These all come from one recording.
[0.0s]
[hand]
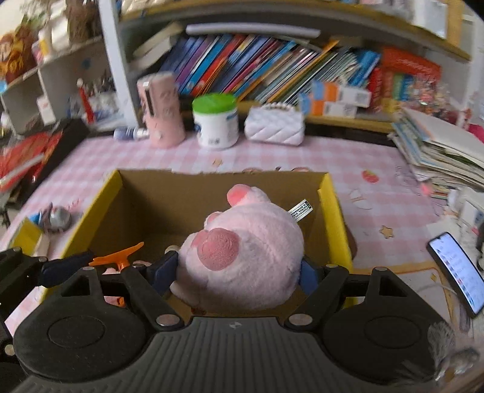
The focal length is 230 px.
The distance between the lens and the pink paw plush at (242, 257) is 10.6 cm.
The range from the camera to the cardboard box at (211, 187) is 23.0 cm.
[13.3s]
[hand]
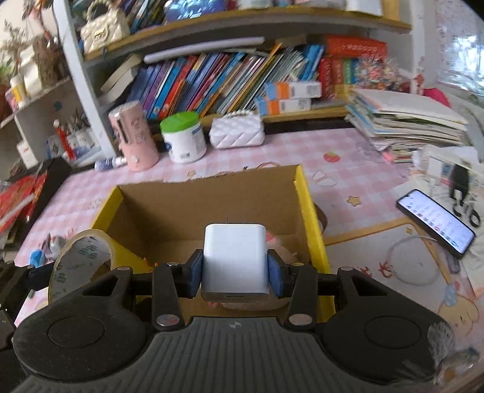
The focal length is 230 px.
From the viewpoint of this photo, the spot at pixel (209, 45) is 46.5 cm away.
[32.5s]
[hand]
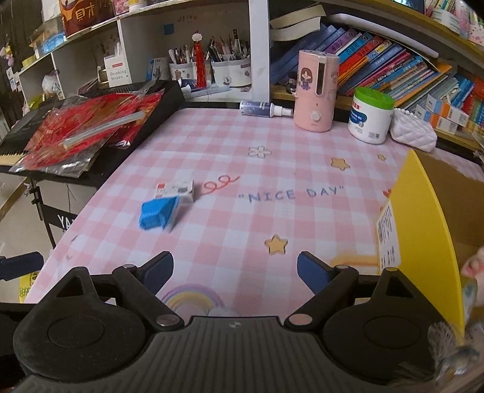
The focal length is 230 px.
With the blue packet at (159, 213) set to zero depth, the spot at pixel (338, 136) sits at 16.0 cm.
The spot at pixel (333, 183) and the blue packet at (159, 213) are 24.8 cm apart.
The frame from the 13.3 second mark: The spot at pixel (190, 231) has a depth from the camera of 31.9 cm.
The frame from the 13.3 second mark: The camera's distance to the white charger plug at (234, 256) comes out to 12.0 cm.
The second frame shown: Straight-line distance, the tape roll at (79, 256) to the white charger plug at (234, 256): 13.6 cm.
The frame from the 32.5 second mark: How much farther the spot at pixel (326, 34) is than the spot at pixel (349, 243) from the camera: 16.5 cm.
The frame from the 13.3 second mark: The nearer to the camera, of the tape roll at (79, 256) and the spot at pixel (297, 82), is the tape roll at (79, 256).
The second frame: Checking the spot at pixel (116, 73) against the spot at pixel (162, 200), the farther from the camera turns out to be the spot at pixel (116, 73).
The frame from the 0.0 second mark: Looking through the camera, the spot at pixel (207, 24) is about 39.4 cm away.
